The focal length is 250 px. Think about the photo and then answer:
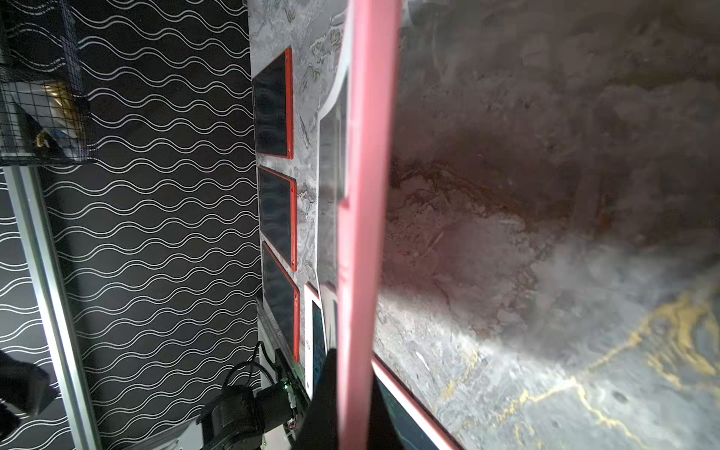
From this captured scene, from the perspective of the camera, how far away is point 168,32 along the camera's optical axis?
519mm

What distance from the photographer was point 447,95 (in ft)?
0.51

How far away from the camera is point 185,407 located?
0.69m

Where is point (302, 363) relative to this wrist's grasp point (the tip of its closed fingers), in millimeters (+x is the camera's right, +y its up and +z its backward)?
(-88, -190, -360)

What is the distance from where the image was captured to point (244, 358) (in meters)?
0.75

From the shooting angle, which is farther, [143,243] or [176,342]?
[176,342]

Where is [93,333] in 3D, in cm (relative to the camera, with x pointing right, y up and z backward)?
(-56.4, -23.2, -55.2)

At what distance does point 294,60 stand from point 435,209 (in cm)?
29.7

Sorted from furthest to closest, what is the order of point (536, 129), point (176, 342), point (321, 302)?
point (176, 342)
point (321, 302)
point (536, 129)

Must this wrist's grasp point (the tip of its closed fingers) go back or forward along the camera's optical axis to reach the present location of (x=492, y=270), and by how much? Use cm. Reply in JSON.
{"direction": "forward", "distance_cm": 4.7}

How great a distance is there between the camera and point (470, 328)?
15.8cm

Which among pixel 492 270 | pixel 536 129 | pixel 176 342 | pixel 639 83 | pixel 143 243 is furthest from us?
pixel 176 342

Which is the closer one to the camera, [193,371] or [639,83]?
[639,83]

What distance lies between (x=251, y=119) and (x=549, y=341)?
67.7 centimetres

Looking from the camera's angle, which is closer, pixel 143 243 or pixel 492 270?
pixel 492 270

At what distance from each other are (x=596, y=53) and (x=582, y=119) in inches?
0.90

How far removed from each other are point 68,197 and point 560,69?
74.2 centimetres

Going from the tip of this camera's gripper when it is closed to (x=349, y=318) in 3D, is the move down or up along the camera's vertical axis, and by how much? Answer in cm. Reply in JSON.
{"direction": "up", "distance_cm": 3.1}

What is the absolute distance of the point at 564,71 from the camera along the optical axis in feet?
0.35

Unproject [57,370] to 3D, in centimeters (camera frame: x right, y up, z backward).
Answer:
(-61.2, -29.2, -52.6)

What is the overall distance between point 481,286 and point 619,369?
6.0 centimetres

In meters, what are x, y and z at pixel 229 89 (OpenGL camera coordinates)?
(-0.284, 0.288, -0.593)

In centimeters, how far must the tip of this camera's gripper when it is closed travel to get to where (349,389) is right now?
4.0

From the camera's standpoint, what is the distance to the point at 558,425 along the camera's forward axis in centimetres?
12.2

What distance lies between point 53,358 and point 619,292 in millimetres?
863

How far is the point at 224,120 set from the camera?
601mm

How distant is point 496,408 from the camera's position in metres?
0.15
